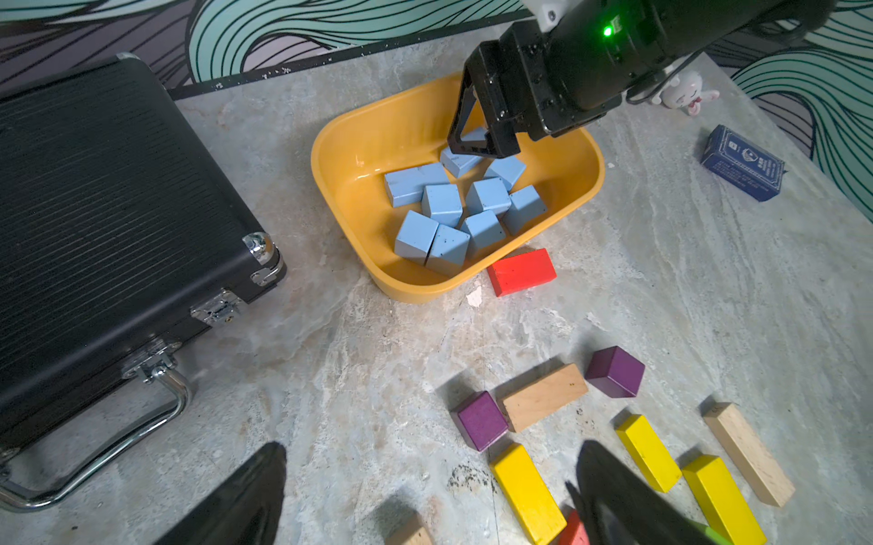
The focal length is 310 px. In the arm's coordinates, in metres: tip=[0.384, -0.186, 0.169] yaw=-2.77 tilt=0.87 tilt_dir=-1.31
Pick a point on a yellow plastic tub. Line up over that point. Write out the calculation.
Yellow plastic tub: at (386, 137)
Going straight down, the gripper lands at: (403, 428)
Gap right in the picture ≈ -0.027 m
Gap up in the picture ≈ 0.244 m
Picture right, in the arm's axes = (cos(yaw), sin(yaw)) = (cos(-2.77), sin(-2.77)) = (-0.932, -0.363)
Picture up, in the arm's axes = (-sin(yaw), cos(yaw)) = (0.363, -0.932)
Move = gap right × picture right + gap up × picture up = -0.027 × (-0.932, -0.363) + 0.244 × (0.363, -0.932) = (0.114, -0.218) m
Target = tip + move = (0.384, -0.186) + (0.114, -0.218) = (0.498, -0.404) m
Distance to move = √(0.114² + (-0.218)²) = 0.246 m
Lined up already (within 0.02 m)? 0.246 ≥ 0.02, so no
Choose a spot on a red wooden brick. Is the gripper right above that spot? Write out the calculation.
Red wooden brick: at (516, 273)
Going straight down, the gripper lands at: (403, 428)
Gap right in the picture ≈ 0.101 m
Gap up in the picture ≈ 0.124 m
Picture right, in the arm's axes = (cos(yaw), sin(yaw)) = (cos(-2.77), sin(-2.77)) = (-0.932, -0.363)
Picture up, in the arm's axes = (-sin(yaw), cos(yaw)) = (0.363, -0.932)
Move = gap right × picture right + gap up × picture up = 0.101 × (-0.932, -0.363) + 0.124 × (0.363, -0.932) = (-0.049, -0.152) m
Target = tip + move = (0.384, -0.186) + (-0.049, -0.152) = (0.335, -0.338) m
Distance to move = √((-0.049)² + (-0.152)²) = 0.160 m
Lined up (within 0.02 m)? 0.160 ≥ 0.02, so no
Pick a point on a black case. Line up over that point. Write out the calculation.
Black case: at (125, 218)
Going straight down, the gripper lands at: (403, 428)
Gap right in the picture ≈ -0.190 m
Gap up in the picture ≈ 0.120 m
Picture right, in the arm's axes = (cos(yaw), sin(yaw)) = (cos(-2.77), sin(-2.77)) = (-0.932, -0.363)
Picture up, in the arm's axes = (-sin(yaw), cos(yaw)) = (0.363, -0.932)
Move = gap right × picture right + gap up × picture up = -0.190 × (-0.932, -0.363) + 0.120 × (0.363, -0.932) = (0.221, -0.043) m
Target = tip + move = (0.384, -0.186) + (0.221, -0.043) = (0.605, -0.229) m
Distance to move = √(0.221² + (-0.043)²) = 0.225 m
Lined up already (within 0.02 m)? 0.225 ≥ 0.02, so no
